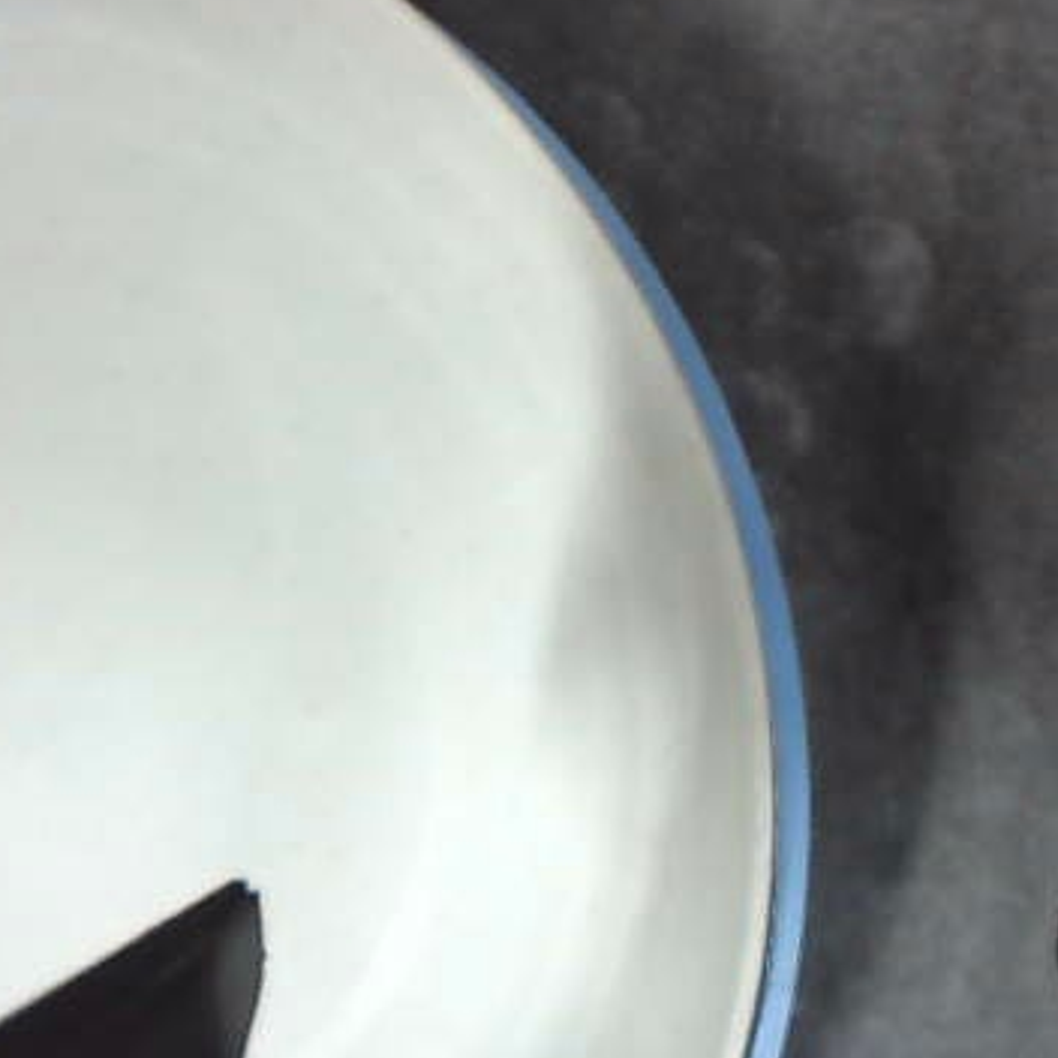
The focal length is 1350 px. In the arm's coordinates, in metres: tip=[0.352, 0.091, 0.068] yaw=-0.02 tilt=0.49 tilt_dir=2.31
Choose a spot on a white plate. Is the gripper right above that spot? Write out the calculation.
White plate: at (217, 473)
Going straight down, the gripper lands at: (721, 884)
Error right in the picture ≈ -0.074 m
Error up in the picture ≈ 0.044 m
Picture right, in the arm's axes = (cos(yaw), sin(yaw)) = (cos(-0.02), sin(-0.02)) = (1.000, -0.020)
Picture up, in the arm's axes = (-sin(yaw), cos(yaw)) = (0.020, 1.000)
Move = error right × picture right + error up × picture up = -0.074 × (1.000, -0.020) + 0.044 × (0.020, 1.000) = (-0.073, 0.045) m
Target = tip + move = (0.352, 0.091) + (-0.073, 0.045) = (0.279, 0.136) m
Distance to move = √((-0.073)² + 0.045²) = 0.086 m
Lined up (within 0.02 m)? 0.086 ≥ 0.02, so no
